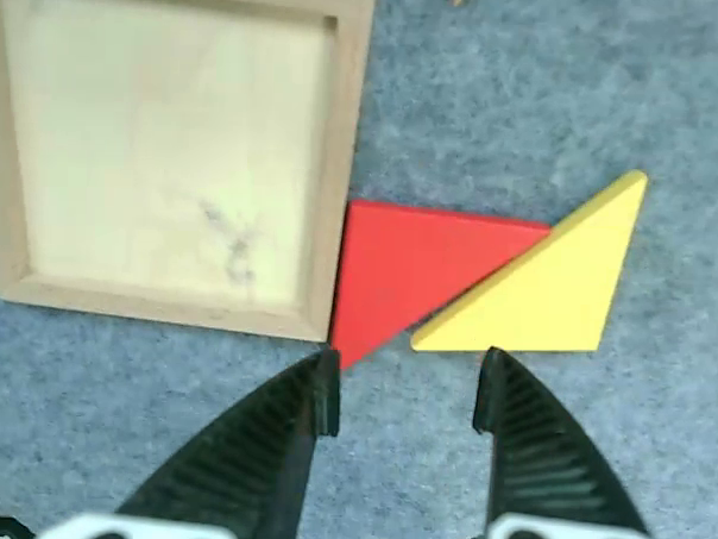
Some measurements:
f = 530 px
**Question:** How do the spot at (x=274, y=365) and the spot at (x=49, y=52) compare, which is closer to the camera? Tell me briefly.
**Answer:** Should be the spot at (x=49, y=52).

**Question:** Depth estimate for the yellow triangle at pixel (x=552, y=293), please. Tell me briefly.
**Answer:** Depth: 18.5 cm.

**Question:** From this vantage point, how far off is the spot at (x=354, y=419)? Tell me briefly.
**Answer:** Roughly 22.1 cm.

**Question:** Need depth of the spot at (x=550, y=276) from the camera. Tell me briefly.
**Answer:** About 18.2 cm.

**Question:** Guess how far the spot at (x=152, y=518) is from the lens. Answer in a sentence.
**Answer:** I'd say 7.8 cm.

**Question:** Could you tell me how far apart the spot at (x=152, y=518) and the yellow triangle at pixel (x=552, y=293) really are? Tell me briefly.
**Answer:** Straight line: 14.7 cm.

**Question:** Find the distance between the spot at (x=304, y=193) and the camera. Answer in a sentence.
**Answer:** It's about 17.7 cm away.

